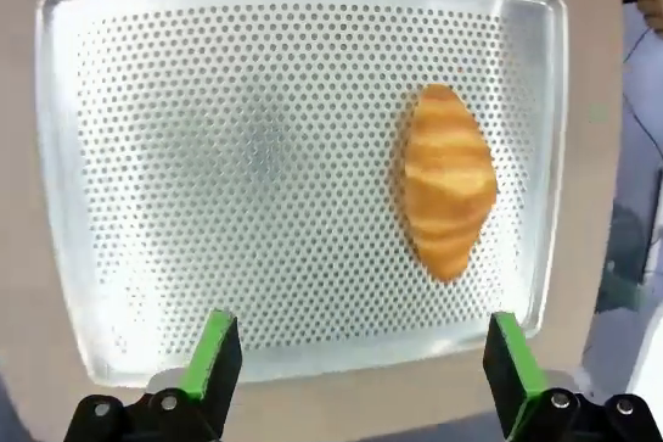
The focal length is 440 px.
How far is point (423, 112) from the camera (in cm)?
29.1
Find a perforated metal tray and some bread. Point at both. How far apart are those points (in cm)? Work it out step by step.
Perforated metal tray: at (215, 141), depth ~ 28.9 cm
Bread: at (445, 182), depth ~ 28.4 cm
Offset in the image plane ~ 15.7 cm
Depth offset = 28.9 - 28.4 = 0.5 cm
Total distance = sqrt(offset in the image plane**2 + depth offset**2) = sqrt(15.7**2 + 0.5**2) = 15.7 cm
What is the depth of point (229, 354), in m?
0.120
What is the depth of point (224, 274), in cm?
31.3
